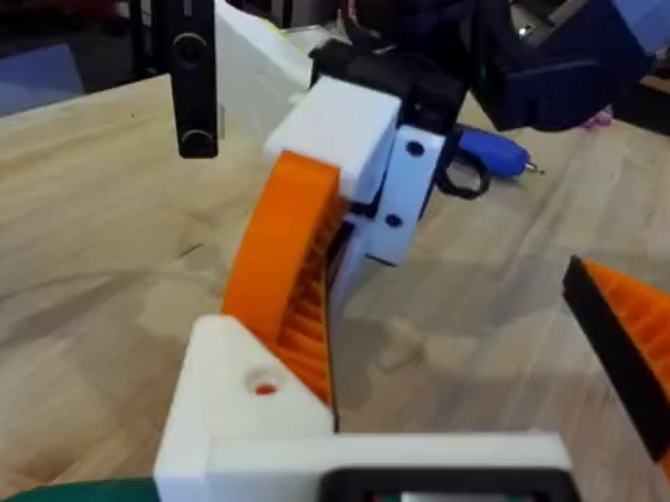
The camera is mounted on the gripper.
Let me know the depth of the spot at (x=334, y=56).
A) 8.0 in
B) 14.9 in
A) 8.0 in
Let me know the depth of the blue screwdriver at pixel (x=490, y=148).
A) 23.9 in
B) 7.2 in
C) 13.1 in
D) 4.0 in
A) 23.9 in
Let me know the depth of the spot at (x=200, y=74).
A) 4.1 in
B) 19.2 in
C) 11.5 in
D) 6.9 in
C) 11.5 in
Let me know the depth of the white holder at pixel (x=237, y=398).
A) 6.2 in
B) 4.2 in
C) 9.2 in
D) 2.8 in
B) 4.2 in
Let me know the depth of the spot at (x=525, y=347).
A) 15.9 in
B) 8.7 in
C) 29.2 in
A) 15.9 in
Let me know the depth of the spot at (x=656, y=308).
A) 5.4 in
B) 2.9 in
A) 5.4 in
